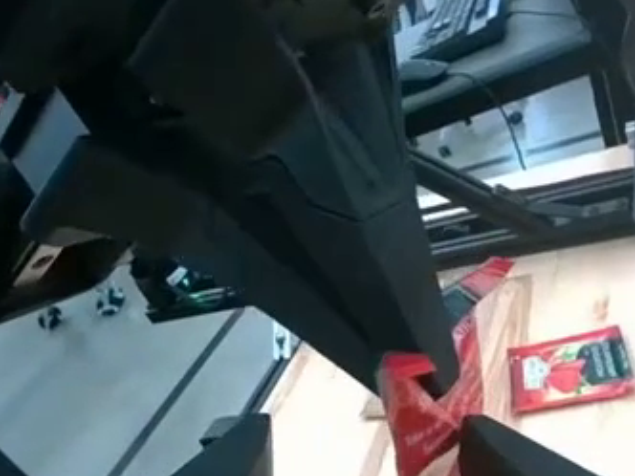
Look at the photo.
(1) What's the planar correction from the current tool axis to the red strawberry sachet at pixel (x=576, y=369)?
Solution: right 16.5 cm and down 11.2 cm
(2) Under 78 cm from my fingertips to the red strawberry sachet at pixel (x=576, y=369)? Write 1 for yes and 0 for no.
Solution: 1
